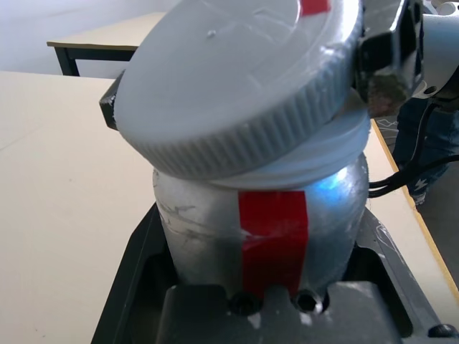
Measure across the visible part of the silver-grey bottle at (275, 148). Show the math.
True size: about 5.2 cm
Edge pixels: (135, 148), (363, 148)
Apparent size = 363 - 135 = 228 px
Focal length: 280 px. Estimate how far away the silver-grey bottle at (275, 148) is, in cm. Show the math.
Depth = focal length * true size / apparent size = 280 * 5.2 / 228 = 6.4 cm
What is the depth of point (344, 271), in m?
0.078
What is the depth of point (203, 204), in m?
0.065
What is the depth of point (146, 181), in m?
0.339
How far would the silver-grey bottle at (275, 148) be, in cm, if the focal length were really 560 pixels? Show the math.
Depth = focal length * true size / apparent size = 560 * 5.2 / 228 = 12.8 cm
